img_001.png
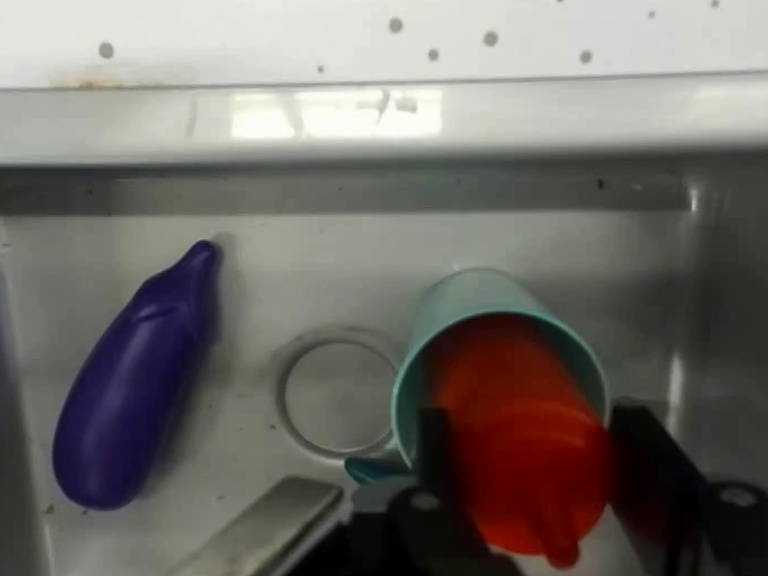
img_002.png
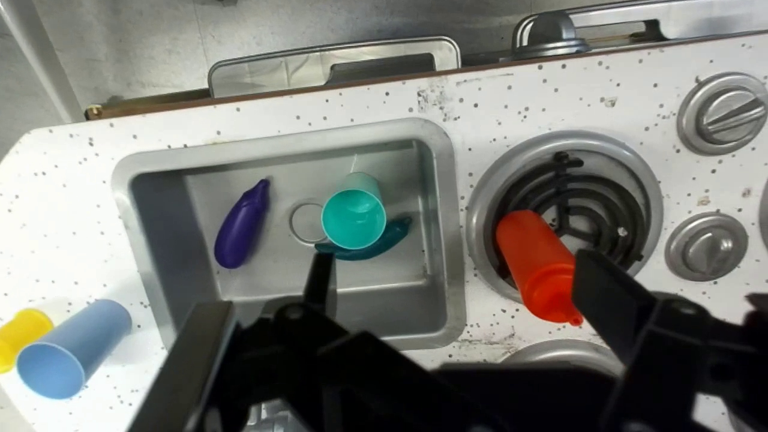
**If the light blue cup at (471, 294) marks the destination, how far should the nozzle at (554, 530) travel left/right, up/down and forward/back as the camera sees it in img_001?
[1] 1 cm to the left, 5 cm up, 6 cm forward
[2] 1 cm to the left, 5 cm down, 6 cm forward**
[1]

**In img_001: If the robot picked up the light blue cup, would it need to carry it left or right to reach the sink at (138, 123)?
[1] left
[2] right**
[1]

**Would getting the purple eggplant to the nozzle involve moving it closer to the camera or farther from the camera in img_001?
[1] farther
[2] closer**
[2]

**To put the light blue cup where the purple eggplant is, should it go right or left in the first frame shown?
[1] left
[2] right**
[1]

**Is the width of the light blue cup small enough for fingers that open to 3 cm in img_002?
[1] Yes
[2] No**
[2]

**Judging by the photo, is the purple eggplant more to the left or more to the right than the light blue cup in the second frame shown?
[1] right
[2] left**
[1]

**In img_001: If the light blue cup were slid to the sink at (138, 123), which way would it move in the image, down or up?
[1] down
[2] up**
[2]

